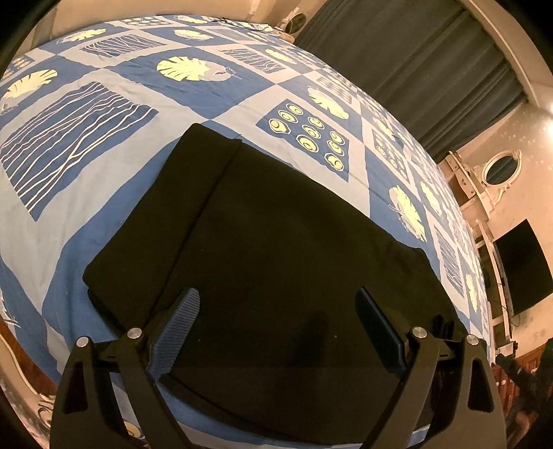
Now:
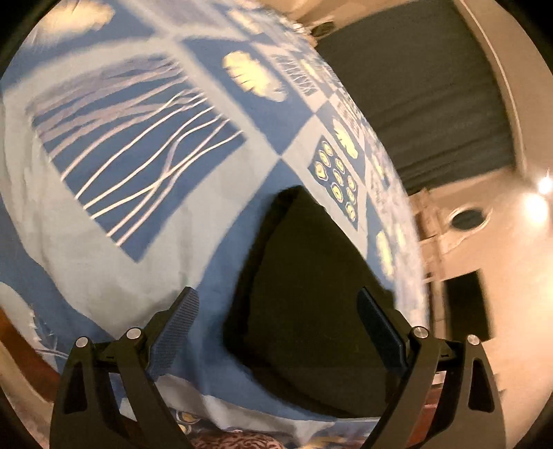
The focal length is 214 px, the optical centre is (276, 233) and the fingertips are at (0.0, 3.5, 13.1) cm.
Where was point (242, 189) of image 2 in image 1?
[145, 152]
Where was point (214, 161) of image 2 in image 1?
[121, 138]
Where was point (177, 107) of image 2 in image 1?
[92, 111]
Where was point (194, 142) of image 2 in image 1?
[104, 129]
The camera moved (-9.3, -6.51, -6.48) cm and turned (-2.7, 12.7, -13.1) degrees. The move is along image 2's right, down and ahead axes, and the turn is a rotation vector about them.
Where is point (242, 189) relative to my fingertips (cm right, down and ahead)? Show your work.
Match in image 1: (145, 152)
Lens distortion: too large to triangulate
Depth: about 18.3 cm
Right of the camera = (x - centre x) * depth / focal length = (242 - 276) * 18.3 / 214 = -2.9 cm
Down from the camera = (y - centre y) * depth / focal length = (189 - 233) * 18.3 / 214 = -3.8 cm
Offset = (right, down, depth) - fingertips = (-2.9, -3.8, 18.3) - (0.0, 3.5, 13.1) = (-2.9, -7.3, 5.2) cm
Is that point where the fingertips would close? no
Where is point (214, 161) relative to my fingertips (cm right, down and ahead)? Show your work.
Match in image 1: (121, 138)
Lens distortion: too large to triangulate
Depth: about 16.7 cm
Right of the camera: about -5.2 cm
Down from the camera: about -6.0 cm
Offset = (right, down, depth) - fingertips = (-5.2, -6.0, 16.7) - (0.0, 3.5, 13.1) = (-5.2, -9.5, 3.6) cm
Is that point where the fingertips would close? no
